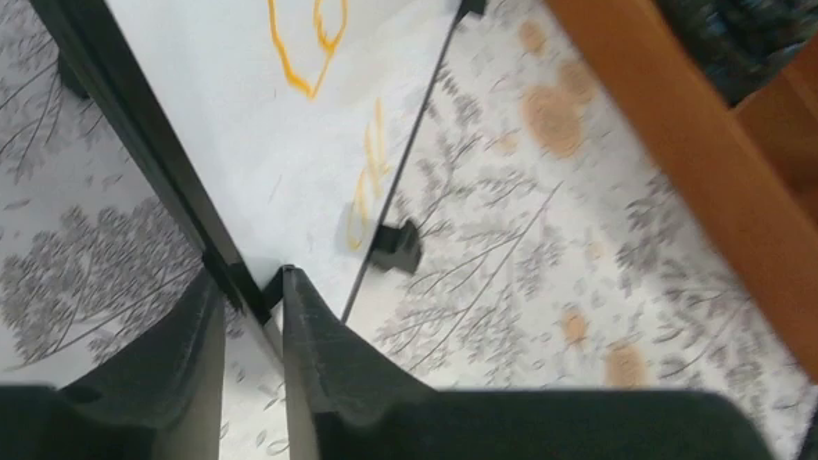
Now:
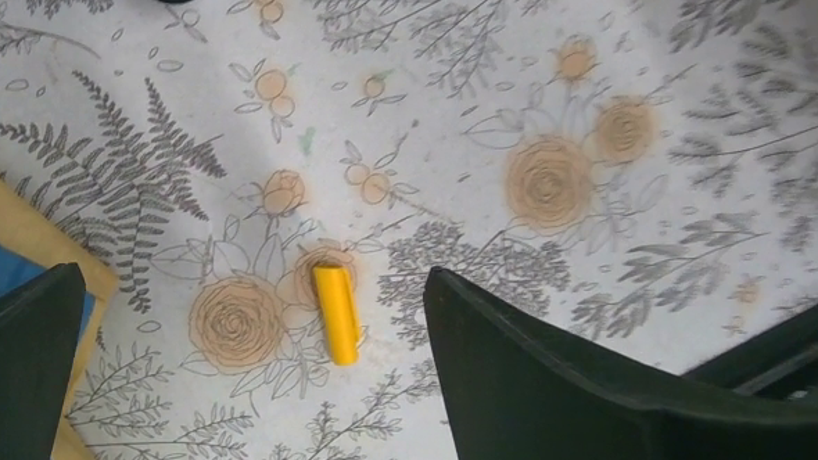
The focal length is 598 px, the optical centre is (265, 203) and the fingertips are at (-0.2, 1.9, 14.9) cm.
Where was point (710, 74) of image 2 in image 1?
[654, 305]
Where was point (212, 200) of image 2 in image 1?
out of view
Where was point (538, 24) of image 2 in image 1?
[540, 304]
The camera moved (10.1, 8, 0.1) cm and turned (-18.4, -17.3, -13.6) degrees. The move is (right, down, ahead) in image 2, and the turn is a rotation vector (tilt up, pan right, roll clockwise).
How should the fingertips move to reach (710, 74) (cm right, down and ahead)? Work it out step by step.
In image 1: (654, 305)
Lens distortion: small
Corrected for the turn = (654, 305) rotated by (18.4, 17.3, 13.6) degrees = (938, 250)
Shift in x = 938 − 710 = 228 px
Pixels from centre = 938 − 265 = 673 px
Depth = (focal length × move right − pixels from centre × move ahead) ÷ shift = (598 × 10.1 − 673 × 0.1) ÷ 228 = (6039.8 − 67.3) ÷ 228 = 5972.5 ÷ 228 = 26.2 cm
Right of the camera ≈ 19.8 cm
Down from the camera ≈ -5.7 cm
Offset = (right, down, depth) − fingertips = (19.8, -5.7, 26.2) − (-0.2, 1.9, 14.9) = (20.0, -7.6, 11.3) cm
Is that point where the fingertips would close? no
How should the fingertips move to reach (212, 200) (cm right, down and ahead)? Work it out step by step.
In image 1: out of view, so can't triangulate
Depth ≈ 24.3 cm
Right of the camera = (x − centre x) × depth ÷ focal length = (212 − 265) × 24.3 ÷ 598 = -2.2 cm
Down from the camera = (y − centre y) × depth ÷ focal length = (200 − 203) × 24.3 ÷ 598 = -0.1 cm
Offset = (right, down, depth) − fingertips = (-2.2, -0.1, 24.3) − (-0.2, 1.9, 14.9) = (-2.0, -2.0, 9.4) cm
Is that point where the fingertips would close? no
